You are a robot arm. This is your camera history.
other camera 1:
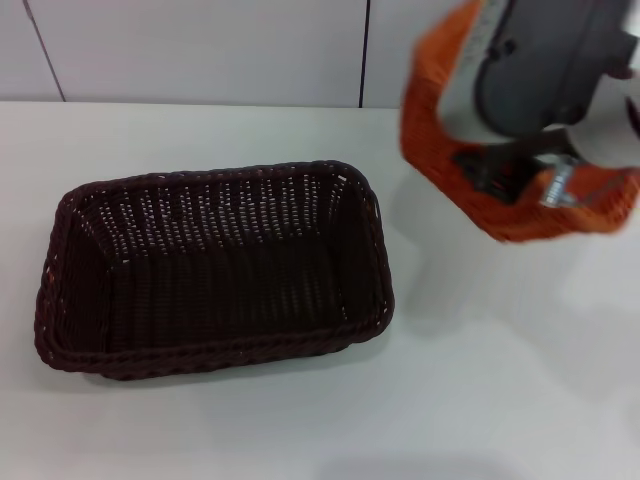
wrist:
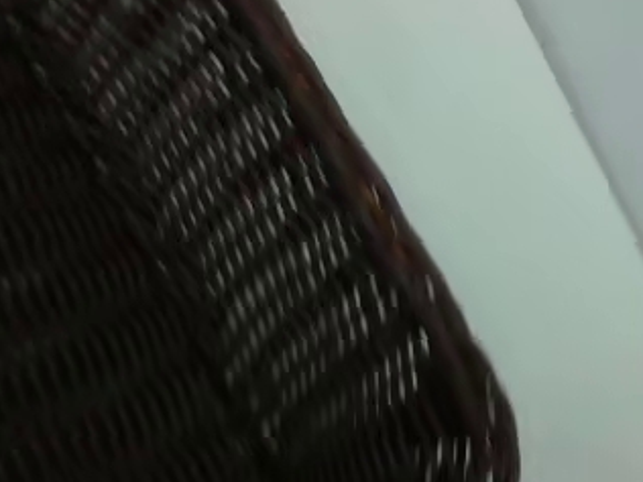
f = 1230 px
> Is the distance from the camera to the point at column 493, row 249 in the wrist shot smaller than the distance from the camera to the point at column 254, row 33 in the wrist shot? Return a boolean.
False
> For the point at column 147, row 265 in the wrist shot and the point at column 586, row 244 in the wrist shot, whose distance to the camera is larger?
For the point at column 147, row 265 in the wrist shot versus the point at column 586, row 244 in the wrist shot, the deeper object is the point at column 586, row 244 in the wrist shot.
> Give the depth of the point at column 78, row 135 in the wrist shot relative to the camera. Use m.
The picture puts the point at column 78, row 135 in the wrist shot at a depth of 0.431 m.
